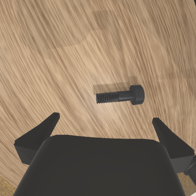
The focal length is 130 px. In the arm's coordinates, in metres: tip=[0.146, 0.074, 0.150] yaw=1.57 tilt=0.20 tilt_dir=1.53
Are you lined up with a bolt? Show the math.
Bolt: at (123, 96)
Where the gripper would land: (95, 86)
Gap right in the picture ≈ 0.038 m
Gap up in the picture ≈ -0.006 m
Picture right, in the arm's axes = (cos(yaw), sin(yaw)) = (cos(1.57), sin(1.57)) = (0.001, 1.000)
Picture up, in the arm's axes = (-sin(yaw), cos(yaw)) = (-1.000, 0.001)
Move = gap right * picture right + gap up * picture up = 0.038 * (0.001, 1.000) + (-0.006) * (-1.000, 0.001) = (0.006, 0.038) m
Goal = tip + move = (0.146, 0.074) + (0.006, 0.038) = (0.152, 0.112) m
Length of the move = sqrt(0.006^2 + 0.038^2) = 0.038 m
Lined up (within 0.02 m)? 0.038 >= 0.02, so no
